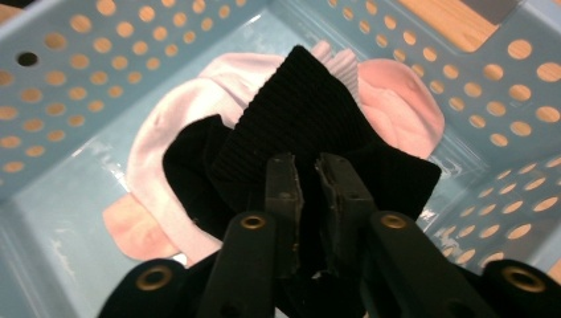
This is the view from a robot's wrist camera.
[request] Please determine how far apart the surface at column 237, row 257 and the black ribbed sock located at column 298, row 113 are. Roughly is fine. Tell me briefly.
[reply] Straight line: 7 centimetres.
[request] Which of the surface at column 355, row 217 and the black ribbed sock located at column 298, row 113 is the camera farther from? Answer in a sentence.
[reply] It would be the black ribbed sock located at column 298, row 113.
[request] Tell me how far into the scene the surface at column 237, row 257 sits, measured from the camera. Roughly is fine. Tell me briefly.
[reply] Roughly 6 centimetres from the viewpoint.
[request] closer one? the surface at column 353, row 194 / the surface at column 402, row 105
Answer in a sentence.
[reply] The surface at column 353, row 194 is nearer the lens.
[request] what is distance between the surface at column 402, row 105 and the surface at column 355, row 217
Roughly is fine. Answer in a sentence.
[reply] The distance is about 13 centimetres.
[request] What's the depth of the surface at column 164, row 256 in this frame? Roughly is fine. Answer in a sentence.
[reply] The camera is 17 centimetres from the surface at column 164, row 256.
